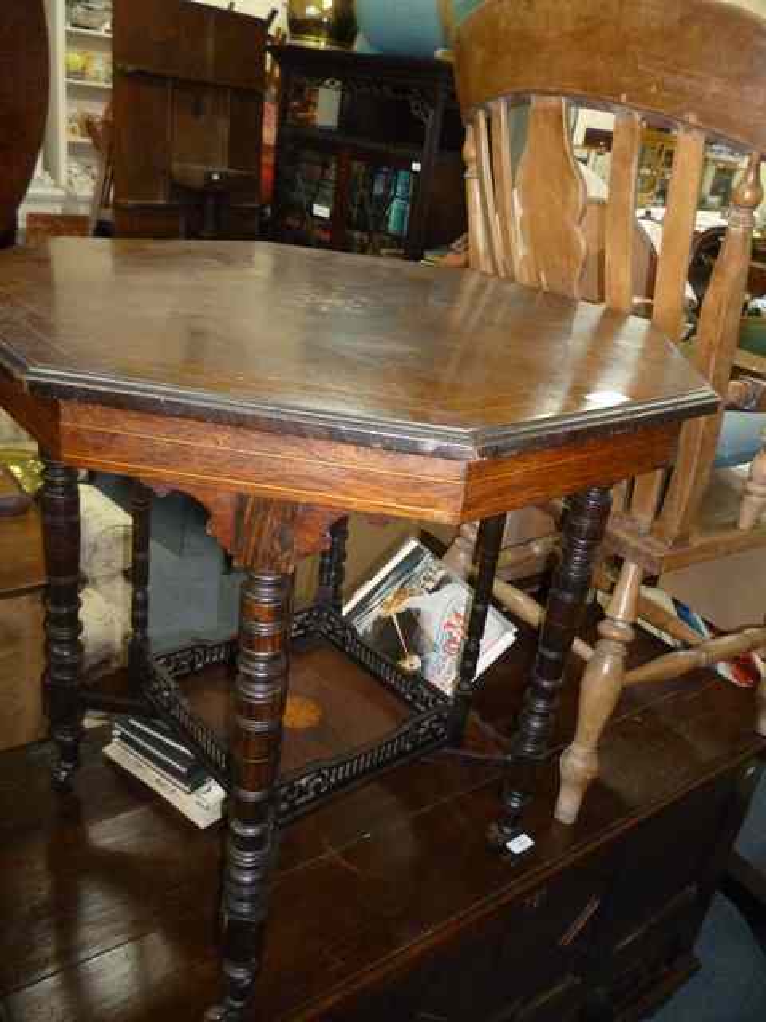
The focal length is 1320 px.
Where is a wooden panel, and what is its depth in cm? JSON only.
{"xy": [260, 463], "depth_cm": 122.2}
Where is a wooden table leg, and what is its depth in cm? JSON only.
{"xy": [254, 746], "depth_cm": 134.4}
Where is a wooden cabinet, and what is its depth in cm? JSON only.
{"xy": [588, 926], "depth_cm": 186.3}
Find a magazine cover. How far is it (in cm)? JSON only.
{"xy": [423, 617], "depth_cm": 201.0}
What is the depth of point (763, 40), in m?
1.44
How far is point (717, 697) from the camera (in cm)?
217.4
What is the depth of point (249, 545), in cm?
127.6
